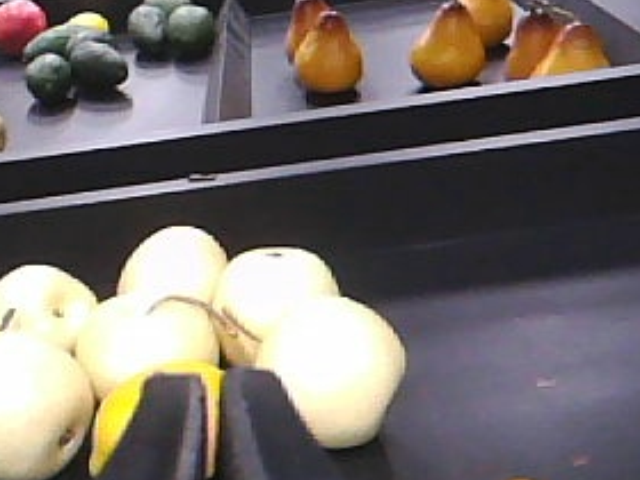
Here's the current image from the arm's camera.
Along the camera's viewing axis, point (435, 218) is 865 millimeters out.
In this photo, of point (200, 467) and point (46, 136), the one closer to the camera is point (200, 467).
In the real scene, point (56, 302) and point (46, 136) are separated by 542 millimeters, point to point.
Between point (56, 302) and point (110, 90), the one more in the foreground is point (56, 302).
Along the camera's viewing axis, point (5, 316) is 677 millimeters out.
